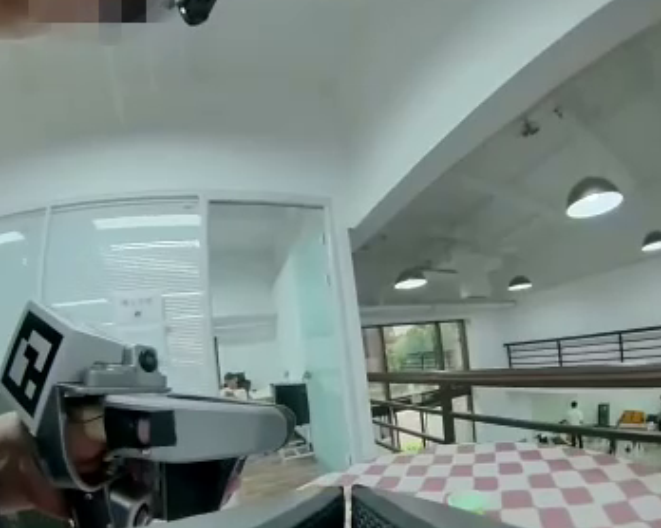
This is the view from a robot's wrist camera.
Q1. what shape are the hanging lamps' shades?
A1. dome shaped

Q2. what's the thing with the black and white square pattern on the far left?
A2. it's a white panel with a square printed marker, attached to a gripper.

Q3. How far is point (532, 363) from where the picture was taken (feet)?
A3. 18.6 ft.

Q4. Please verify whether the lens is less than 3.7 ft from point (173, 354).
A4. No.

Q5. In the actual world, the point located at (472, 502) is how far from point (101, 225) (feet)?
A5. 7.5 ft.

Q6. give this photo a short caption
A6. robot gripper by a checkered tablecloth

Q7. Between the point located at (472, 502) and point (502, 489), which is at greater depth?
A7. Point (502, 489).

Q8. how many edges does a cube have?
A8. 12 edges

